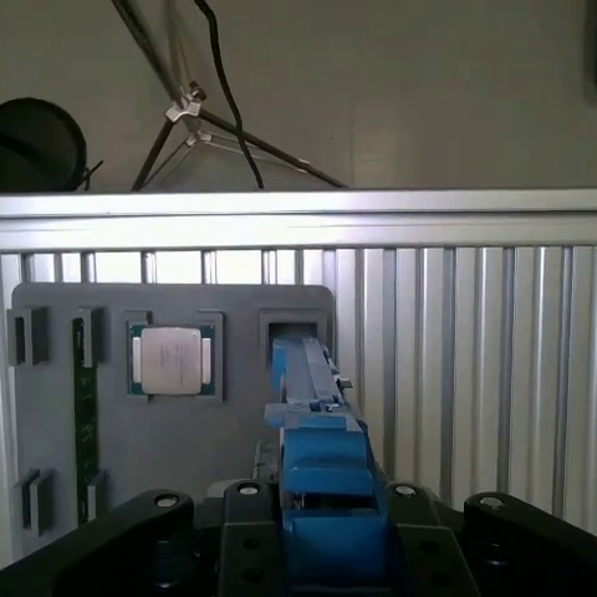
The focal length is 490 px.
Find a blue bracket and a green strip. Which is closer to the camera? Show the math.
Blue bracket: at (335, 516), depth ≈ 10.0 cm
Green strip: at (86, 376), depth ≈ 30.3 cm
Depths: 10.0 < 30.3
Answer: blue bracket
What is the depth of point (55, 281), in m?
0.32
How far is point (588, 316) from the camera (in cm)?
33.1
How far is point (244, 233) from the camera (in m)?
0.32
